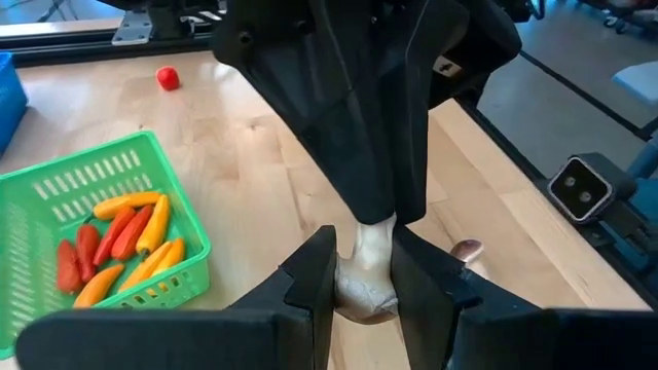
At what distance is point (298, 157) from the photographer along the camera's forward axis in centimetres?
34.8

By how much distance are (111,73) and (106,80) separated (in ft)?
0.067

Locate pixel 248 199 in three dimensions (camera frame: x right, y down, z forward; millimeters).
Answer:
(-77, 11, 307)

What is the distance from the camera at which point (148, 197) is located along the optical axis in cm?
28.7

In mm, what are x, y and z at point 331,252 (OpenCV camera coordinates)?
(0, 16, 85)

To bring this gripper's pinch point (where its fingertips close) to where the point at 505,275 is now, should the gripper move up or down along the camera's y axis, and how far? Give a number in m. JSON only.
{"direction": "down", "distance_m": 0.048}

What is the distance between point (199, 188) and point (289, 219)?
95 millimetres

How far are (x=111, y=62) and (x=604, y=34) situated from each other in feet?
11.075

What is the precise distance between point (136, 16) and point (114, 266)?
498 millimetres

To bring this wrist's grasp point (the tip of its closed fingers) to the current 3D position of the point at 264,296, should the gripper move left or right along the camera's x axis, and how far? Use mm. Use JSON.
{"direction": "left", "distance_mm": 23}

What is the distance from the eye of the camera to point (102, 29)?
537 mm

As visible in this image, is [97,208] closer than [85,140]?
Yes

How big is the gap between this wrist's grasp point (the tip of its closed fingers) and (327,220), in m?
0.183

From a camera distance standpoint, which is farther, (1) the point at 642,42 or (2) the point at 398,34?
(1) the point at 642,42

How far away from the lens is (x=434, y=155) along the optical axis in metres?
0.353

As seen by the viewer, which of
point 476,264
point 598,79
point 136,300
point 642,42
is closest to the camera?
point 136,300

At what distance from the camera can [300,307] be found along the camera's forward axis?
5.9 centimetres

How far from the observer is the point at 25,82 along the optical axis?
0.449 m

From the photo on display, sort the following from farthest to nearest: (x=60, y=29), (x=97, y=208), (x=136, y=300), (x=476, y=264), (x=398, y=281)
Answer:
(x=60, y=29) > (x=97, y=208) > (x=476, y=264) > (x=136, y=300) > (x=398, y=281)

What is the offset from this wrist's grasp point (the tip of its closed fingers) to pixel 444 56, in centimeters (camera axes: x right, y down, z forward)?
(4.6, -8.4, 5.4)

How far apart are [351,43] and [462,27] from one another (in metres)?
0.058

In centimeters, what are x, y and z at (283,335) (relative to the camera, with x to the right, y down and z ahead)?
(-0.6, 1.9, 4.3)

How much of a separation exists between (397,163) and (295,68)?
0.152ft

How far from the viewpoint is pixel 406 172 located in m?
0.103

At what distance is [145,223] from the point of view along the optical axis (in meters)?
0.274

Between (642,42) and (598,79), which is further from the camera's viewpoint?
(642,42)

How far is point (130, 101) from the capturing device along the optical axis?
0.421 m
